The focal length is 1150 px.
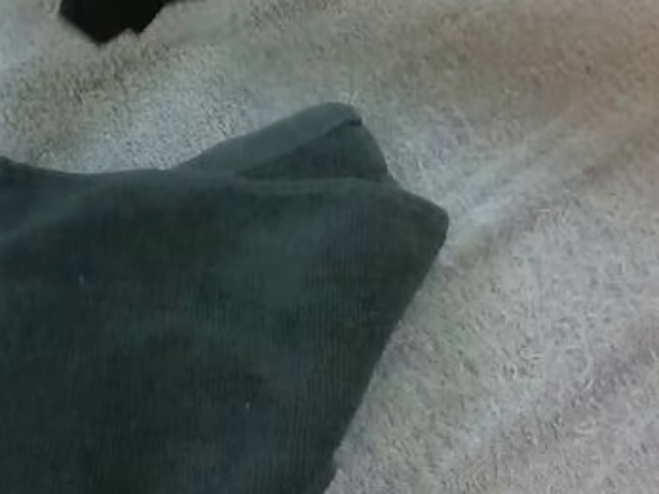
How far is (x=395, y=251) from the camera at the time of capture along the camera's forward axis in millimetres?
381

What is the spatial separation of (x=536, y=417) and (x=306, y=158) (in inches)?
4.73

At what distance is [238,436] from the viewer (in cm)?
34.2

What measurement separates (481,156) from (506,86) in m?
0.039

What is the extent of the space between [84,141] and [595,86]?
0.215 m

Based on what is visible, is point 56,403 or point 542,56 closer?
point 56,403

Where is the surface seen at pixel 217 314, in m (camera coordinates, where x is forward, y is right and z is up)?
(0.357, -0.035, -0.021)

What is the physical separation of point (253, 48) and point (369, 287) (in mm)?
124

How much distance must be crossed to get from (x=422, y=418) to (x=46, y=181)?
148 mm

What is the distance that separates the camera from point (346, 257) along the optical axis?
1.227ft

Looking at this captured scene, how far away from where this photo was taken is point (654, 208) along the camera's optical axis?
1.531 ft

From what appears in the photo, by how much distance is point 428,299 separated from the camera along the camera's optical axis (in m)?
0.417

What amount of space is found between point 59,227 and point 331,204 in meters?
0.089

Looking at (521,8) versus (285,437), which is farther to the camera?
(521,8)

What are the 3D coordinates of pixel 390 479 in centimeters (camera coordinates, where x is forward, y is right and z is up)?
(37.8, 2.0, -7.6)

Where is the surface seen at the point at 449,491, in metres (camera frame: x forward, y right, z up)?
(0.382, 0.039, -0.080)

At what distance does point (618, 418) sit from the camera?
41.4 centimetres

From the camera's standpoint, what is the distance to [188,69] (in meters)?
0.434

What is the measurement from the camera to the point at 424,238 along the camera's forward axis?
389 millimetres

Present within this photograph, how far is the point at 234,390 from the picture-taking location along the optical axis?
1.135 feet
